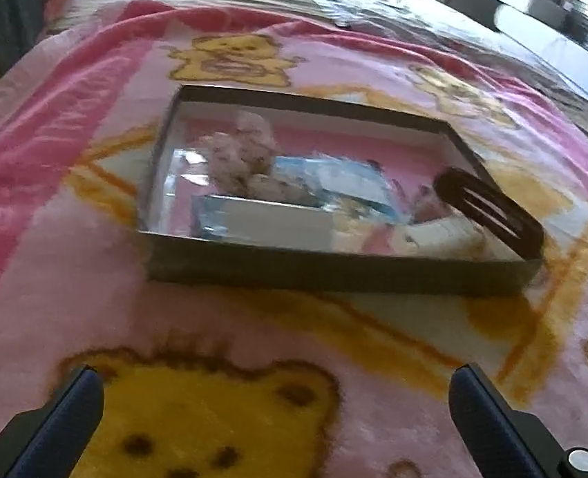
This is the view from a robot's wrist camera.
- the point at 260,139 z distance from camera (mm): 338
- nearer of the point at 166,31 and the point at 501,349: point at 501,349
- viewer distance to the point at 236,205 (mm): 266
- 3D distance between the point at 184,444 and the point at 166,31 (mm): 639
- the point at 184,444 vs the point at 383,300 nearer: point at 184,444
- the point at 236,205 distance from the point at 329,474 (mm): 167
